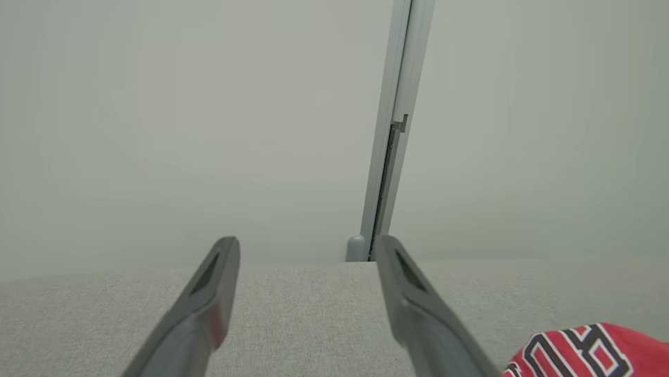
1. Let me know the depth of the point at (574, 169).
80.1 cm
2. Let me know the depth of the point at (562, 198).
82.5 cm
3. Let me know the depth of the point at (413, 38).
64.2 cm
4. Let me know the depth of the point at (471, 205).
78.7 cm
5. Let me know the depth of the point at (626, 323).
34.5 cm
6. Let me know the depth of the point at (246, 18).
57.5 cm
